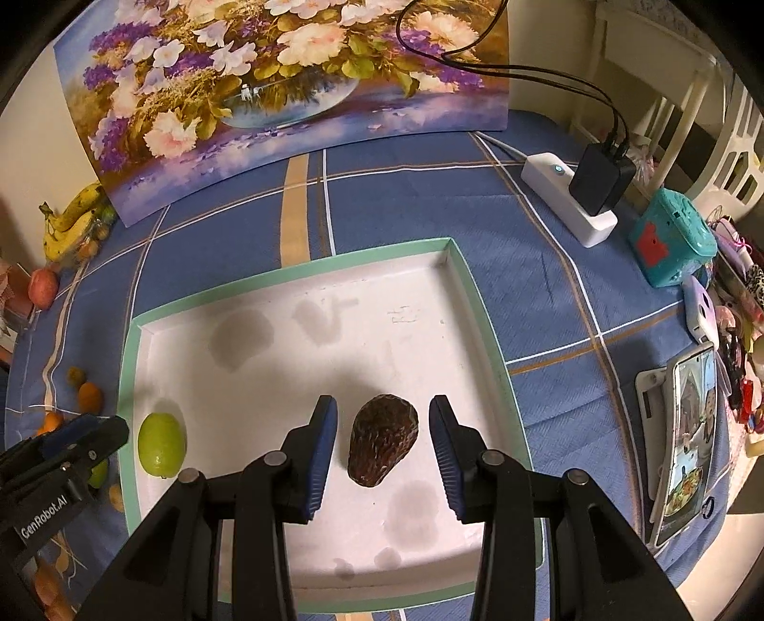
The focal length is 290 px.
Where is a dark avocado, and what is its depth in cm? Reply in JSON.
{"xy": [382, 439], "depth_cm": 14.8}
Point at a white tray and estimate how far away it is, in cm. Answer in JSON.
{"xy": [457, 306], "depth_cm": 20.9}
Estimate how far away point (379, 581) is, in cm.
13.8
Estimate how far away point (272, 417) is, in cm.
18.8
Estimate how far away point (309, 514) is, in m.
0.062
